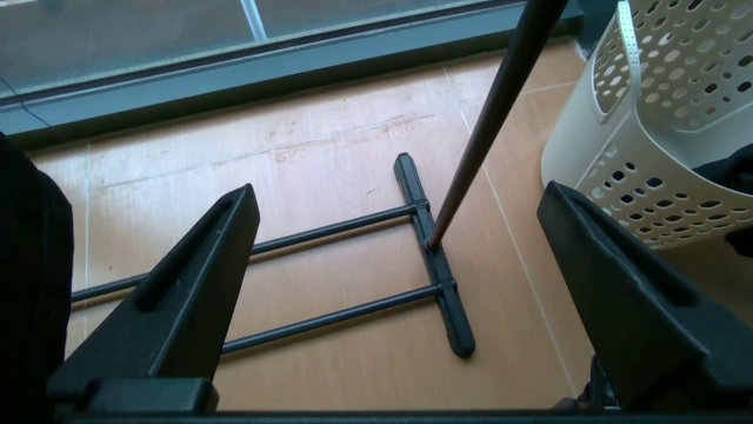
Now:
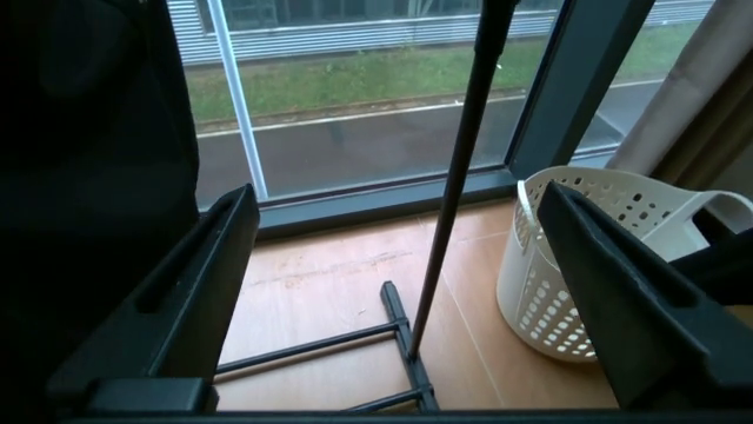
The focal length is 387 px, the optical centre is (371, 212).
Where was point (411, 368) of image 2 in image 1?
[430, 260]
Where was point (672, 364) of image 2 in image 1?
on the gripper
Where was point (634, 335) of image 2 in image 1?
on the gripper
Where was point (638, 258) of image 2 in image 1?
on the gripper
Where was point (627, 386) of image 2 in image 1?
on the gripper
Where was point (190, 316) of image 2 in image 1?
on the gripper
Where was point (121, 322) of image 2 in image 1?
on the gripper
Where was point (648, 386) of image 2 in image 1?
on the gripper
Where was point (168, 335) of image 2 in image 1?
on the gripper
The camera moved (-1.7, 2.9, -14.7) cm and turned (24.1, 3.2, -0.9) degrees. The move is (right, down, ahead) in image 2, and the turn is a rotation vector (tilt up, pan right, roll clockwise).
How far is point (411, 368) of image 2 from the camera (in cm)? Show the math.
Match in image 1: (430, 260)
Lens distortion: small
Corrected for the turn = (430, 260) rotated by (-24.1, -3.2, 0.9) degrees = (413, 446)
Shift in y = 446 - 368 = 78 px
Pixels from centre = 446 - 212 = 234 px
Depth = (focal length · move down - pixels from centre · move ahead) / shift = (387 · 2.9 - 234 · (-14.7)) / 78 = (1122.3 - (-3439.8)) / 78 = 4562.1 / 78 = 58.5 cm
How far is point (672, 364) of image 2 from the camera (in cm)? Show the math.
Match in image 1: it moves with the camera, so can't triangulate
Estimated depth ≈ 11.2 cm
